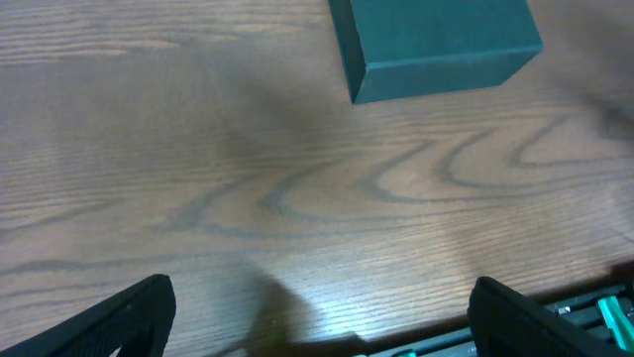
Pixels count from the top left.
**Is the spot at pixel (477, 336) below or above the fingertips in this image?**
below

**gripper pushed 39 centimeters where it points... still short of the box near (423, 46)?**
no

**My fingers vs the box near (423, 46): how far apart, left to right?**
10.7 centimeters to the right

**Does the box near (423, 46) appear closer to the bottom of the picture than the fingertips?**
no

